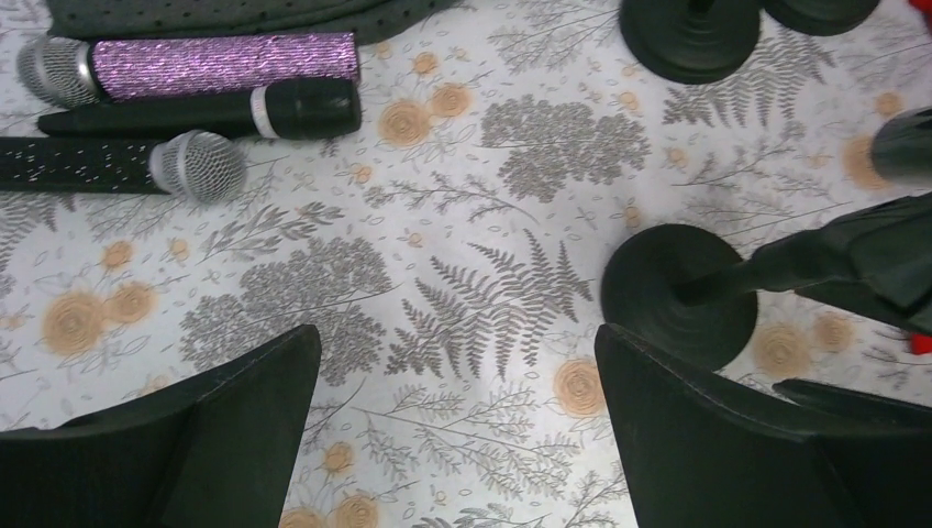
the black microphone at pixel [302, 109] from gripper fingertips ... 9.8 in
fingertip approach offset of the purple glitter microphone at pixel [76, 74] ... 9.2 in
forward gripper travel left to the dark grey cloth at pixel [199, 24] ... 11.4 in
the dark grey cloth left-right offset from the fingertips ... left 8.0 in
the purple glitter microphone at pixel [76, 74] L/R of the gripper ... left
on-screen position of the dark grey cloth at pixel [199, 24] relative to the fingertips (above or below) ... above
